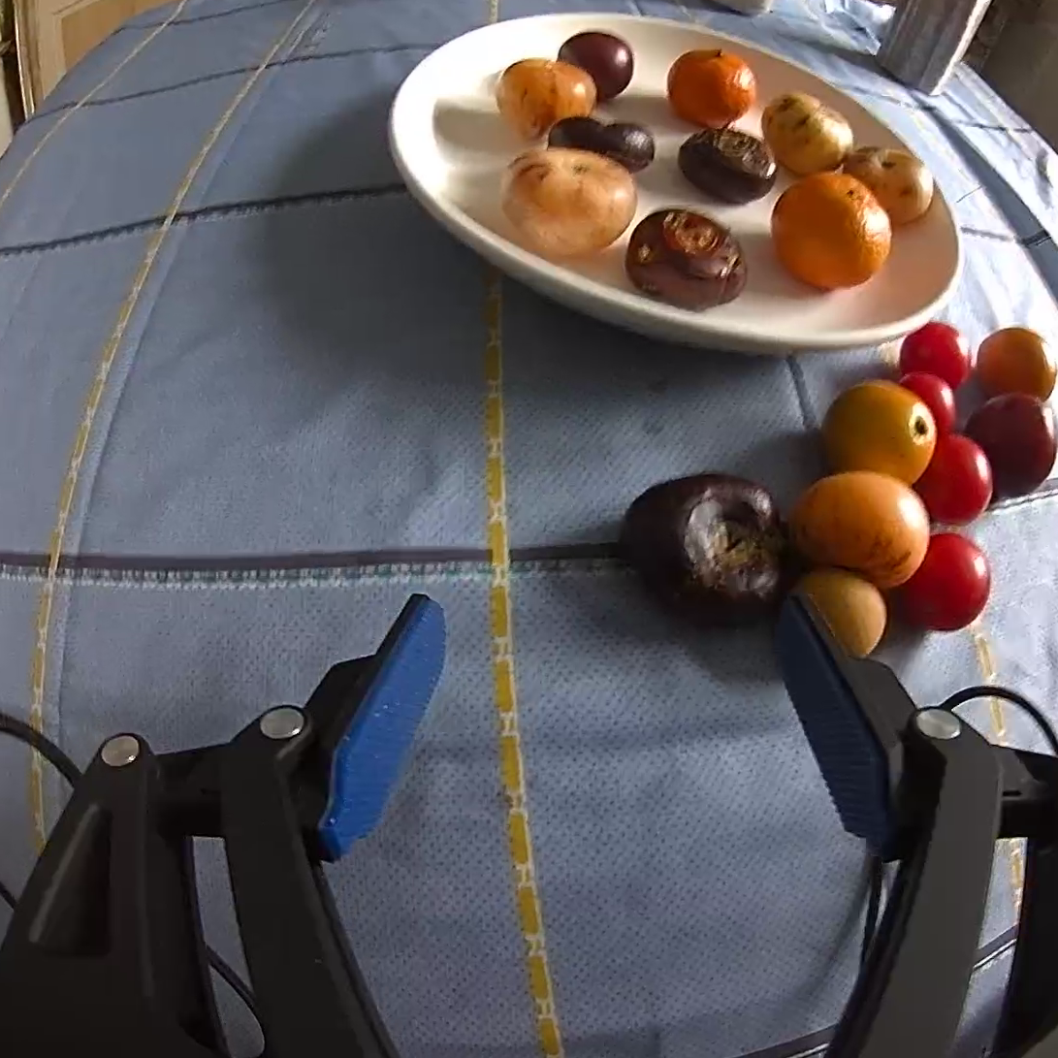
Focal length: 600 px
<question>what depth is the white plate at pixel <453, 146> at</question>
<answer>22.0 cm</answer>
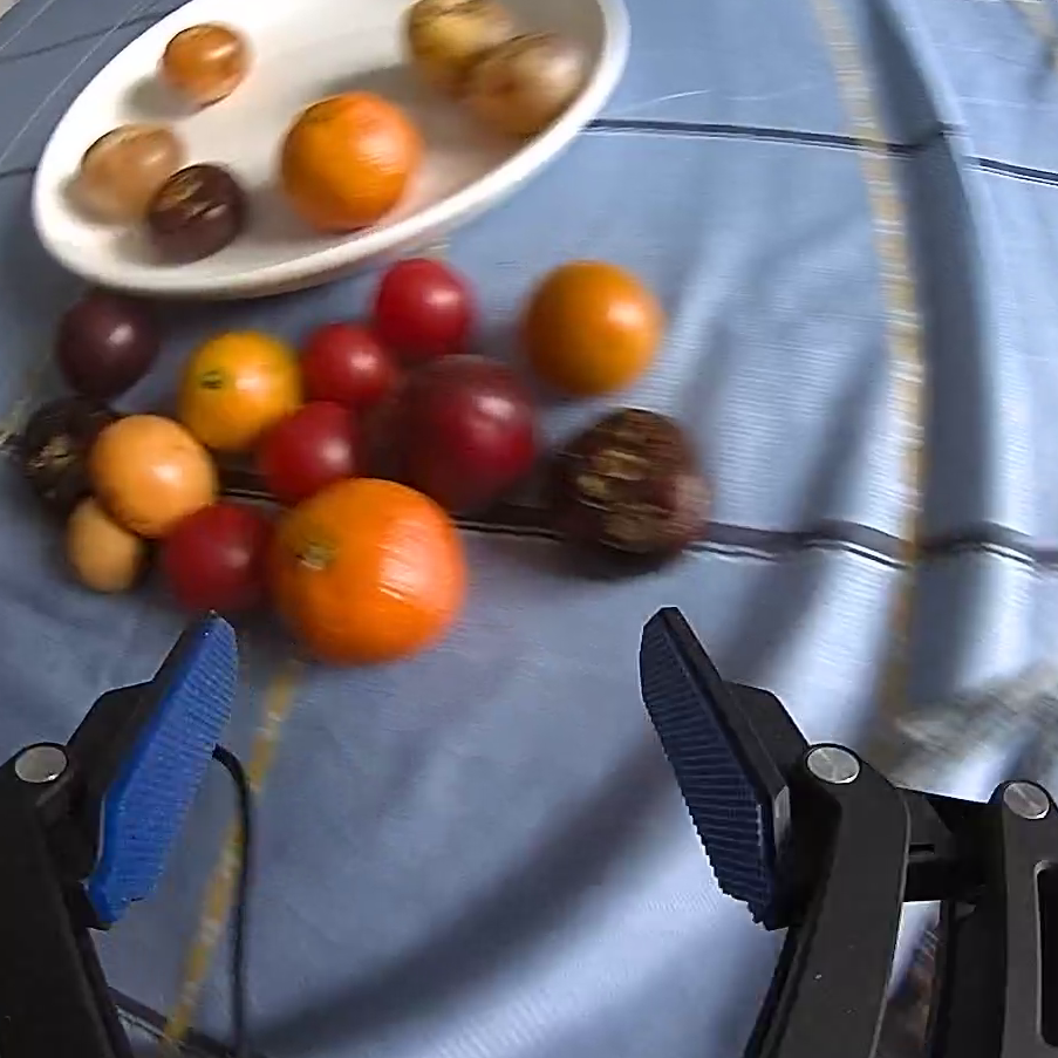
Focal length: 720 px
<question>what depth is the plate at pixel <322, 14> at</question>
<answer>33.0 cm</answer>
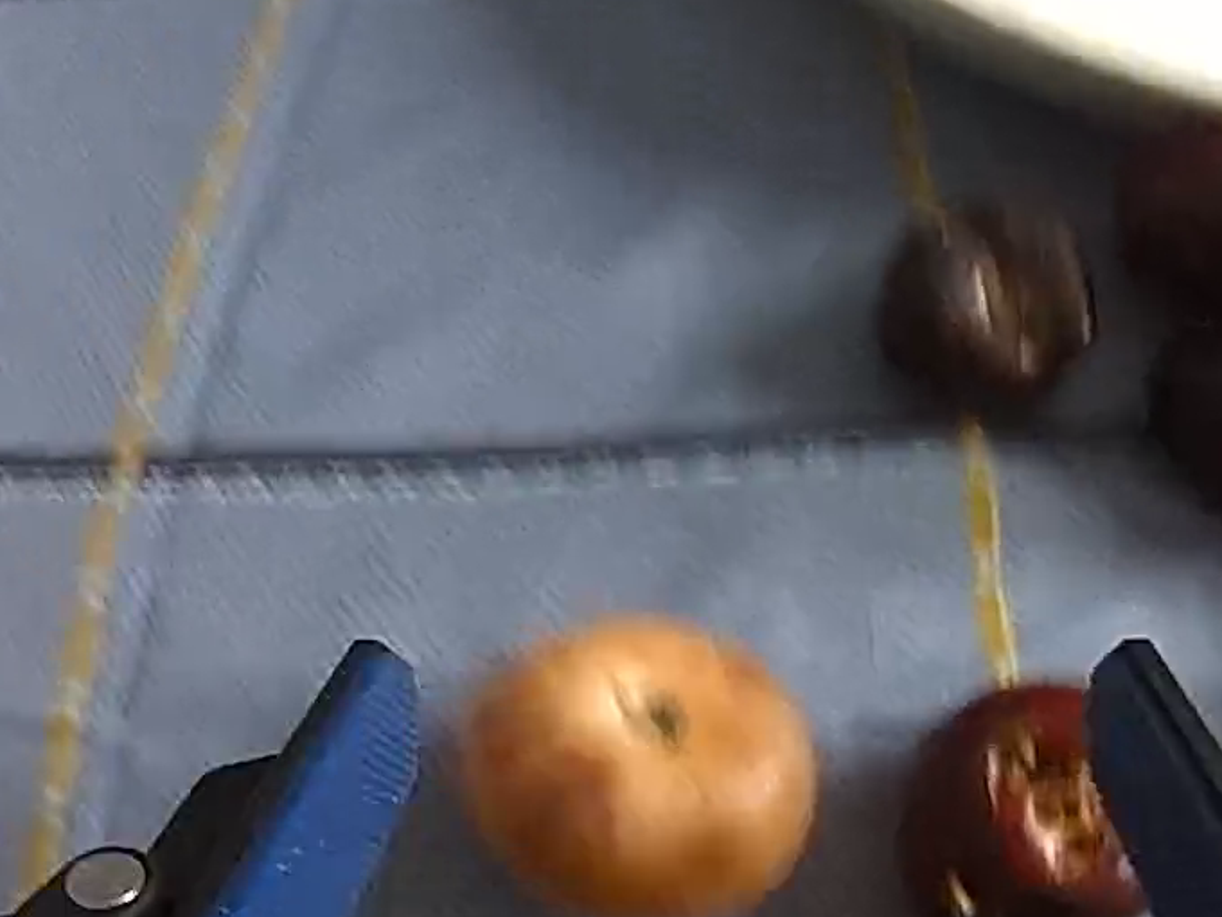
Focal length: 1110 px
<question>what depth is the dark wrinkled fruit at pixel <991, 301> at</question>
<answer>19.0 cm</answer>
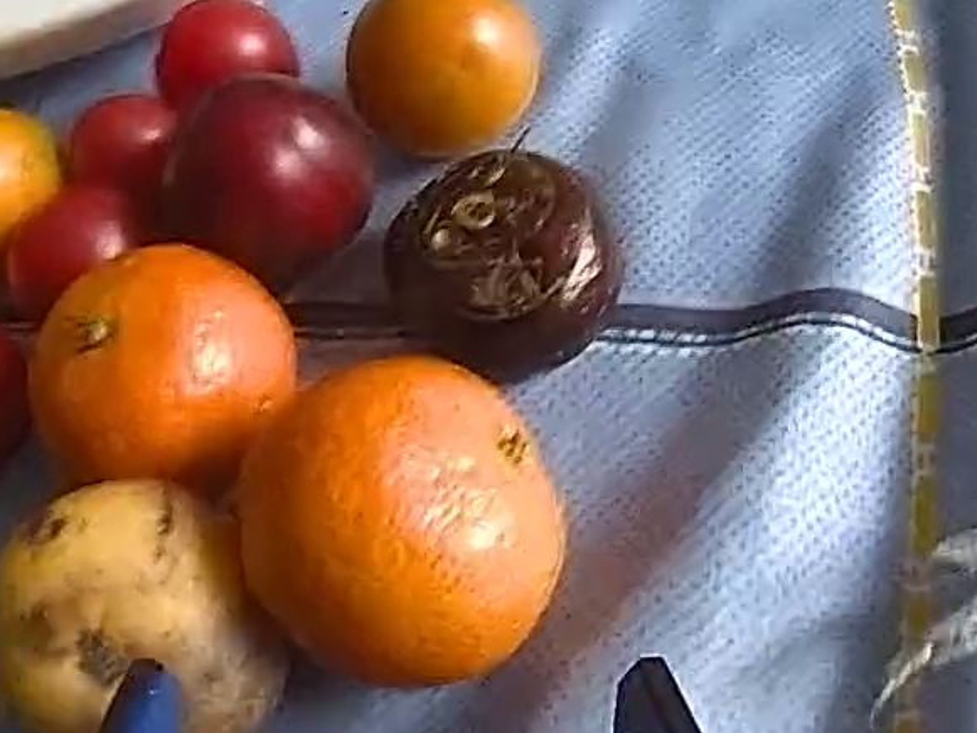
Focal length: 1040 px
<question>what depth is the orange at pixel <401, 516> at</question>
<answer>12.8 cm</answer>
